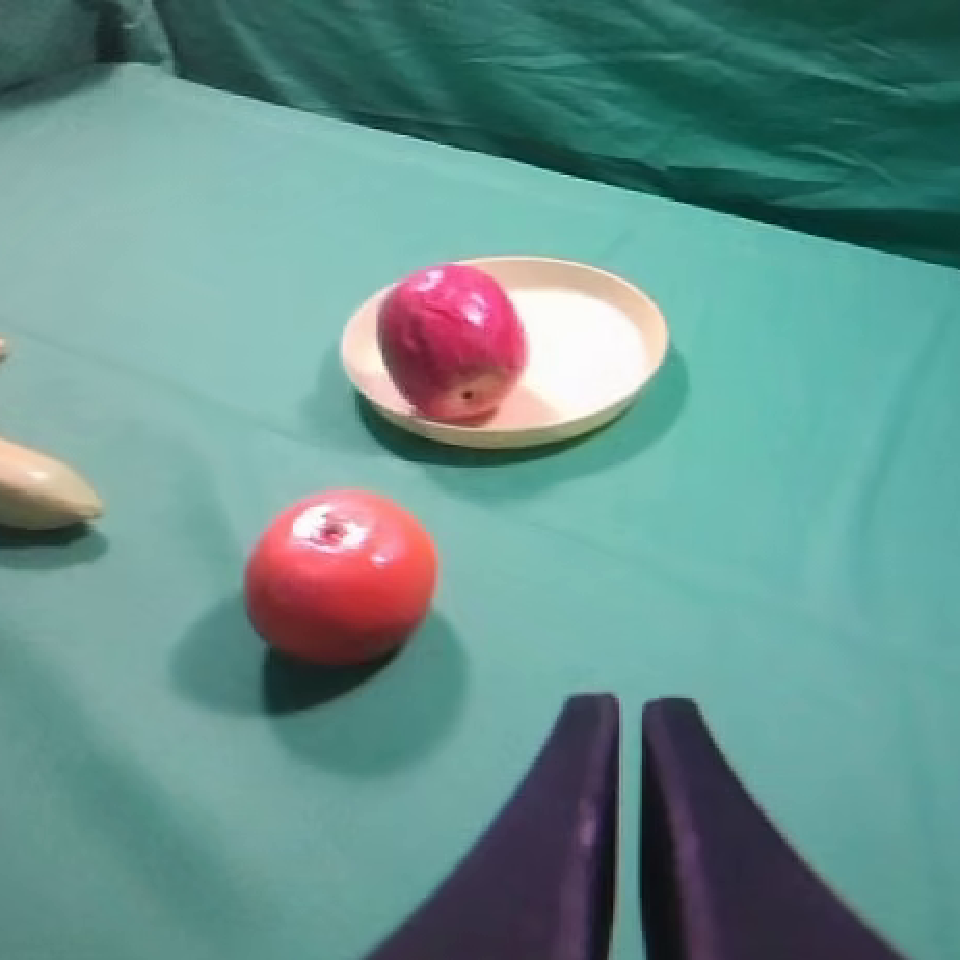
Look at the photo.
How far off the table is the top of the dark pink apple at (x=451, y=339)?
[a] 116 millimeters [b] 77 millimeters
[b] 77 millimeters

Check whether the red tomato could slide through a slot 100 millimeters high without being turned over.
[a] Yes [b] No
[a] Yes

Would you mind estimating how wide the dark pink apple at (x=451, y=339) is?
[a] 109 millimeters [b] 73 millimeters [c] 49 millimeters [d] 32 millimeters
[b] 73 millimeters

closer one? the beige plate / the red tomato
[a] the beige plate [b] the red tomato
[b] the red tomato

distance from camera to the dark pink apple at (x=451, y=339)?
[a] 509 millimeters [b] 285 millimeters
[a] 509 millimeters

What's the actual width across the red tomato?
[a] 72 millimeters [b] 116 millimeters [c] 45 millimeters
[a] 72 millimeters

